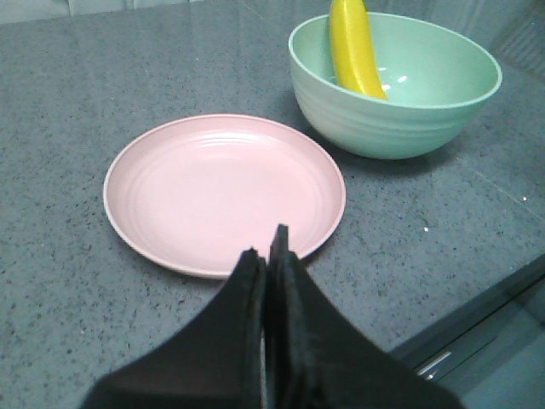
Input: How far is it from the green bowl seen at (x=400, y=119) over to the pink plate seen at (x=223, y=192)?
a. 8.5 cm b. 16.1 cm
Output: b
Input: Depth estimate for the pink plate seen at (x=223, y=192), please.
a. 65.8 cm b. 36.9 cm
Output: b
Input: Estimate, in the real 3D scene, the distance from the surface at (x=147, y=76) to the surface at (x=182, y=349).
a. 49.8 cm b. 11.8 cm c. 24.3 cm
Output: a
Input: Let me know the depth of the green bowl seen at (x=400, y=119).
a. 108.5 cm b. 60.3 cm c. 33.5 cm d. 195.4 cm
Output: c
